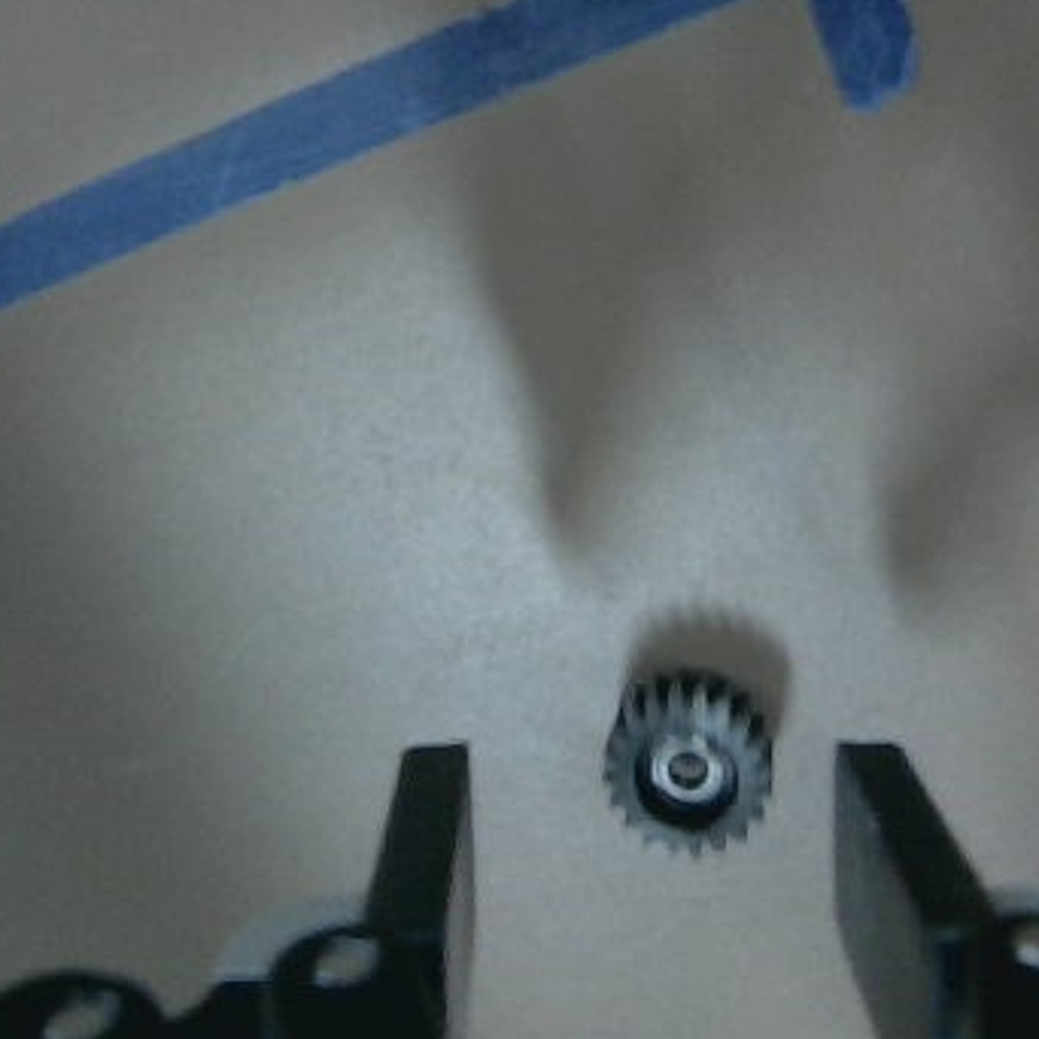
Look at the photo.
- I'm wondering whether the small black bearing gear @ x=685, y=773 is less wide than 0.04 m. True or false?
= true
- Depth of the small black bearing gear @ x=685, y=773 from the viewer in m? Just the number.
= 0.189
